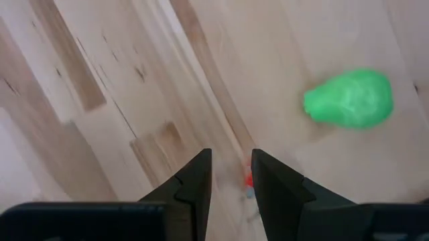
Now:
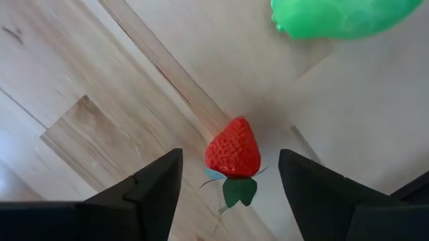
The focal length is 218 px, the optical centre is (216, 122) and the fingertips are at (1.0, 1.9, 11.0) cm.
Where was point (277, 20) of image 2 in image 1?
[306, 106]
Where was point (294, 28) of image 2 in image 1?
[316, 114]
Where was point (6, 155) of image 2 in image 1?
[98, 149]
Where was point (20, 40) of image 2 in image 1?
[143, 78]
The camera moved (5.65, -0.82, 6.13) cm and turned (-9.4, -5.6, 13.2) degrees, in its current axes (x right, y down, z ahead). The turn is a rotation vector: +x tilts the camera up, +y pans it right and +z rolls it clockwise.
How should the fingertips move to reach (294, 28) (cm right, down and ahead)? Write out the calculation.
Same point in image 1: (316, 114)
Lens distortion: small
With the camera's turn undone = (316, 114) rotated by (9.4, 5.6, -13.2) degrees = (337, 49)
Disparity in x = 337 - 294 = 43 px
Pixels from centre = 337 - 216 = 121 px
Depth = (focal length * move right - pixels from centre * move ahead) / disparity = (218 * 5.65 - 121 * 6.13) / 43 = (1231.7 - 741.73) / 43 = 489.97 / 43 = 11.4 cm
Right of the camera = (x - centre x) * depth / focal length = (294 - 216) * 11.4 / 218 = 4.1 cm
Down from the camera = (y - centre y) * depth / focal length = (28 - 122) * 11.4 / 218 = -4.9 cm
From the fingertips = (right, down, depth) - fingertips = (4.1, -4.9, 11.4) - (1.0, 1.9, 11.0) = (3.1, -6.8, 0.4) cm
Between the fingers? no
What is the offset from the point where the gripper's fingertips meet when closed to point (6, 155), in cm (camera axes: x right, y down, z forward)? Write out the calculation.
Same point in image 1: (98, 149)
Lens distortion: small
With the camera's turn undone = (98, 149) rotated by (9.4, 5.6, -13.2) degrees = (130, 135)
Disparity in x = 130 - 6 = 124 px
Pixels from centre = 130 - 216 = -86 px
Depth = (focal length * move right - pixels from centre * move ahead) / disparity = (218 * 5.65 - (-86) * 6.13) / 124 = (1231.7 - (-527.18)) / 124 = 1758.88 / 124 = 14.2 cm
Right of the camera: about -13.9 cm
Down from the camera: about 2.2 cm
From the fingertips = (right, down, depth) - fingertips = (-13.9, 2.2, 14.2) - (1.0, 1.9, 11.0) = (-14.9, 0.3, 3.2) cm
Between the fingers? no
